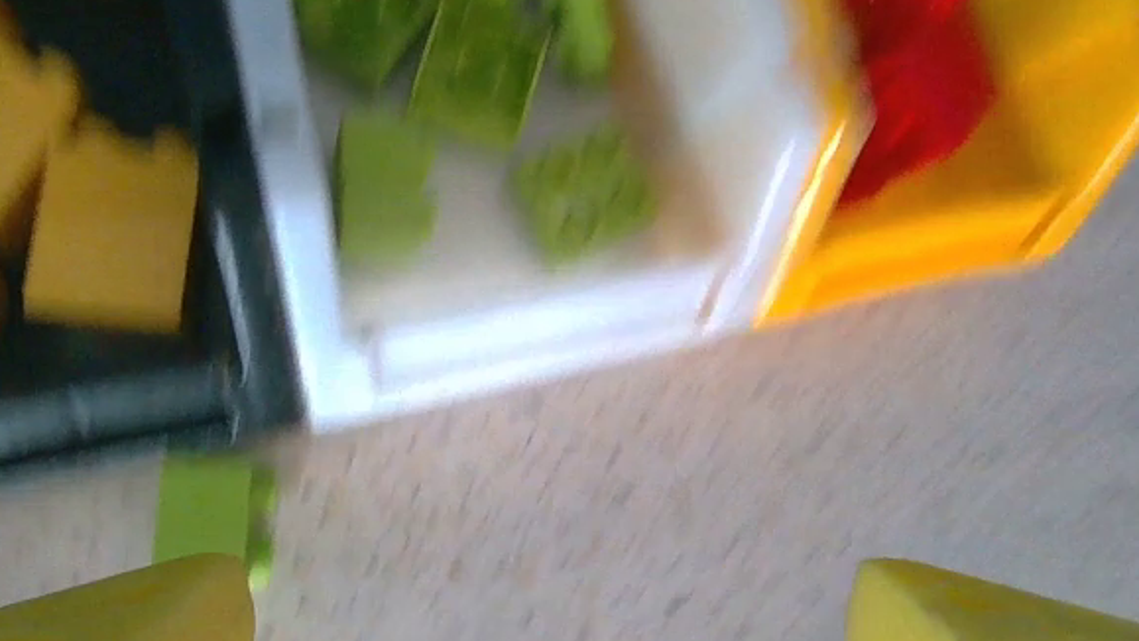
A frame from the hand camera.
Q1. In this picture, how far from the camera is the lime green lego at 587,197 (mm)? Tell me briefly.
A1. Along the camera's viewing axis, the lime green lego at 587,197 is 215 millimeters out.

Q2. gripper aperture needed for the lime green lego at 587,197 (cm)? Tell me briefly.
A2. The true width of the lime green lego at 587,197 is 3.7 centimeters.

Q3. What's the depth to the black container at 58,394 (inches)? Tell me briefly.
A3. The black container at 58,394 sits 6.0 inches from the camera.

